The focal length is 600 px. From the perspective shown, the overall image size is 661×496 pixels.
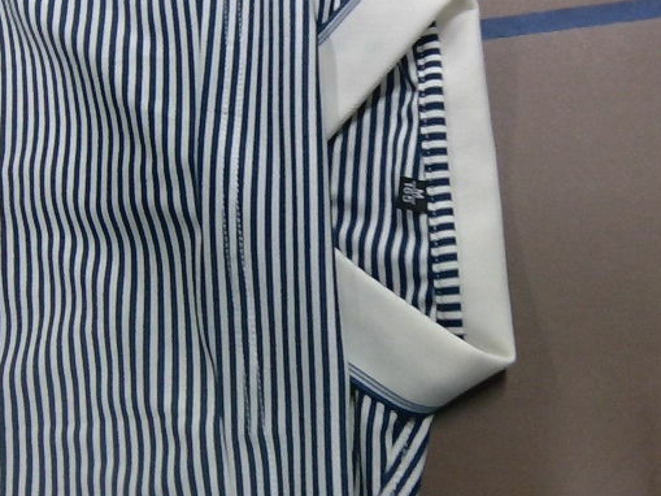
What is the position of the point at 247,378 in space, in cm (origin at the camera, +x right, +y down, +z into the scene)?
(-3.5, 5.6, 25.9)

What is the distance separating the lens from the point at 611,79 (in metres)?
0.250

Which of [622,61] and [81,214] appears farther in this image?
[81,214]

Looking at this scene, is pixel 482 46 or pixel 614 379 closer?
pixel 614 379

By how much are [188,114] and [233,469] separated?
159 mm

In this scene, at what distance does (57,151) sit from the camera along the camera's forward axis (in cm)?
29.8

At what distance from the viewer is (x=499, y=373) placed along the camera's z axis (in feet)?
0.799

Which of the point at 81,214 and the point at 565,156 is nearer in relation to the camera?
the point at 565,156

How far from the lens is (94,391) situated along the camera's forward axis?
0.277 metres

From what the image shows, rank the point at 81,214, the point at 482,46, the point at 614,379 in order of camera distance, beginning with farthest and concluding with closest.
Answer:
1. the point at 81,214
2. the point at 482,46
3. the point at 614,379

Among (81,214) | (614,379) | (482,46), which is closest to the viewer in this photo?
(614,379)

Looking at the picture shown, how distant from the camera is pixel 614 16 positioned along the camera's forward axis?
253 mm

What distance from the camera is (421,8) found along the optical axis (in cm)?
25.7

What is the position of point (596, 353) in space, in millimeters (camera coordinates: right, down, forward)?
(107, 43, 236)

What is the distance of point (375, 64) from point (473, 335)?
0.124 m

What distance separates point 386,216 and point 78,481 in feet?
0.596

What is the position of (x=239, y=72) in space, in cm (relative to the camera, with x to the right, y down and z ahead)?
(-4.2, -8.1, 27.9)

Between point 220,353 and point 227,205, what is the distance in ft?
0.211

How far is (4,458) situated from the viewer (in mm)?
284

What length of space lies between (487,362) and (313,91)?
0.446 feet

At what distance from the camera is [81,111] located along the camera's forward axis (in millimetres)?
299

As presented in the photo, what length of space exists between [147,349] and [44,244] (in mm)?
75

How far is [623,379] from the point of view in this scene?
233mm
